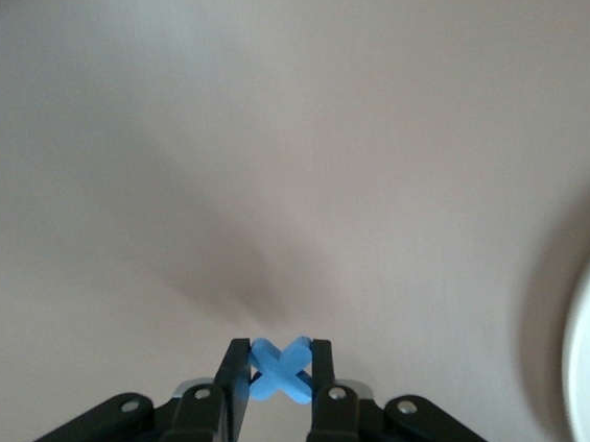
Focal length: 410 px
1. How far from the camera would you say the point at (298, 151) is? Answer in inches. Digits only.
7.7
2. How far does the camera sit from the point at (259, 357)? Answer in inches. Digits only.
5.8
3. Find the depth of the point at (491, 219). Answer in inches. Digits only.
7.8
